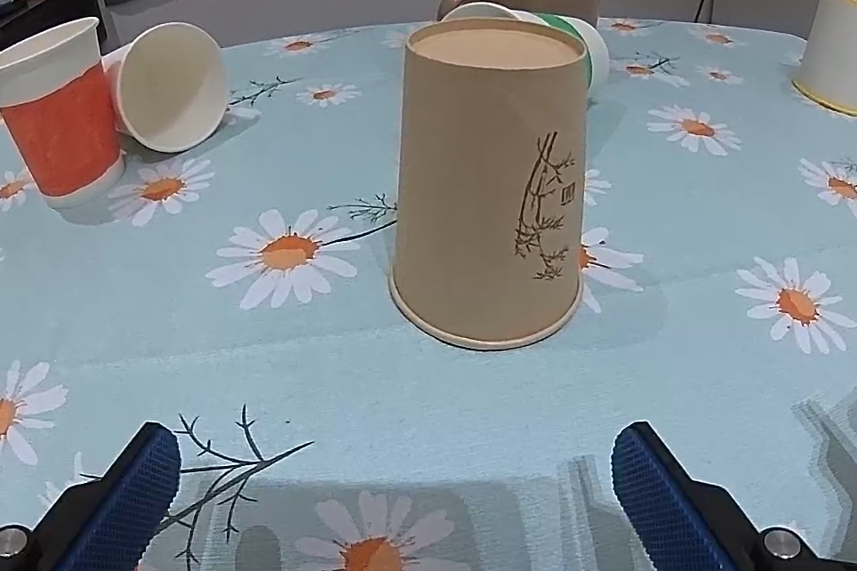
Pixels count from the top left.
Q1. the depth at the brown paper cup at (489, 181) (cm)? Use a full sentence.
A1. Measured from the camera, the brown paper cup at (489, 181) is 14.0 cm away.

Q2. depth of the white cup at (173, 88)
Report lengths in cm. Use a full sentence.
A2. The z-distance from the camera to the white cup at (173, 88) is 28.8 cm.

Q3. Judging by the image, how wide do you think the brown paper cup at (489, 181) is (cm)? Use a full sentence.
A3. The estimated width of the brown paper cup at (489, 181) is 5.5 cm.

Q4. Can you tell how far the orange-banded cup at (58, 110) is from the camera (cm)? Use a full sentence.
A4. The orange-banded cup at (58, 110) appears at a camera distance of 22.7 cm.

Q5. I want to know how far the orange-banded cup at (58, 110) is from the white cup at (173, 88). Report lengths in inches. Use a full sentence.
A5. The straight-line distance between the orange-banded cup at (58, 110) and the white cup at (173, 88) is 3.0 in.

